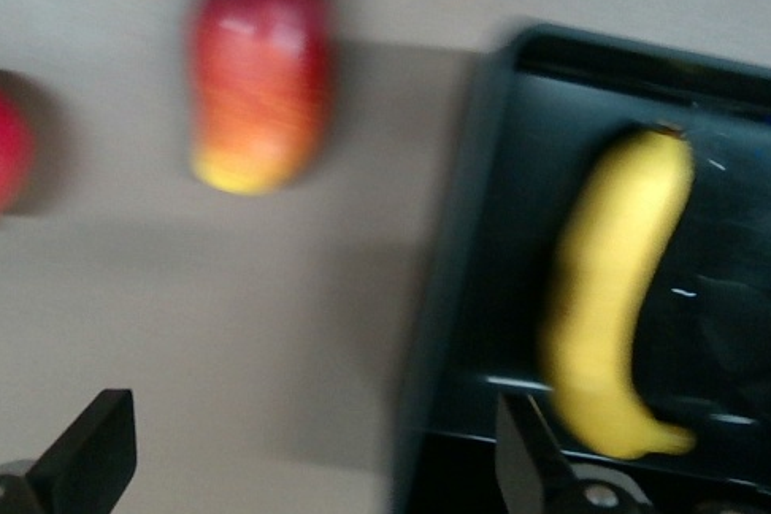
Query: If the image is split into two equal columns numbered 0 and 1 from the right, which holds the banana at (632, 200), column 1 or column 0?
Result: Column 0
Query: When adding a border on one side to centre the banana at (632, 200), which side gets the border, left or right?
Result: Right
